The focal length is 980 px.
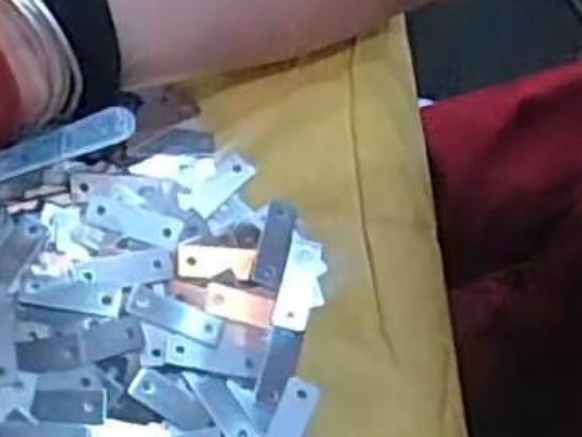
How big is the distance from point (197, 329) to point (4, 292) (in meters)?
0.070

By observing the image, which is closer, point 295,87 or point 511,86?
point 295,87

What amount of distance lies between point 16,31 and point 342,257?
0.144 m

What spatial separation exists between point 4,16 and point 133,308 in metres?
0.109

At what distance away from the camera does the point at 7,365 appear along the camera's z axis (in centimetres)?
32.9

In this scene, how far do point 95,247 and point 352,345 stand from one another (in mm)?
100

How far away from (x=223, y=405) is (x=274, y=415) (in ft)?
0.061

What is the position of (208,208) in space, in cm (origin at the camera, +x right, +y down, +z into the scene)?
(-3.2, -0.4, 38.0)

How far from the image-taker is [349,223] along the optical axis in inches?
14.93

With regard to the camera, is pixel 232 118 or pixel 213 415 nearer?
pixel 213 415

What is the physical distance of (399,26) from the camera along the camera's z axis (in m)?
0.429

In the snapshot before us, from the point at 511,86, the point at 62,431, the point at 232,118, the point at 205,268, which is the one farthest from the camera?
the point at 511,86

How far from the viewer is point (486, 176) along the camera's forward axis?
0.517 m

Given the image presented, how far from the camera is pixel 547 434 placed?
0.476m

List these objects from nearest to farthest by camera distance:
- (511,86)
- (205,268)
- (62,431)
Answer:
1. (62,431)
2. (205,268)
3. (511,86)

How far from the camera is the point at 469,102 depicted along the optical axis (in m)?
0.519

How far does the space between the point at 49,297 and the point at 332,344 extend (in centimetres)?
10.4

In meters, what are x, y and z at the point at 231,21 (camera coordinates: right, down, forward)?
(-0.022, -0.072, 0.363)

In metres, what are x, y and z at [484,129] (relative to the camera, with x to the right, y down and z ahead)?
(0.097, -0.044, 0.507)

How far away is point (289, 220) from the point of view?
0.378m

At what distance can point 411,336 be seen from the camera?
0.360 meters

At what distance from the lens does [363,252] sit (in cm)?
37.4

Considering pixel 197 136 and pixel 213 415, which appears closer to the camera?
pixel 213 415
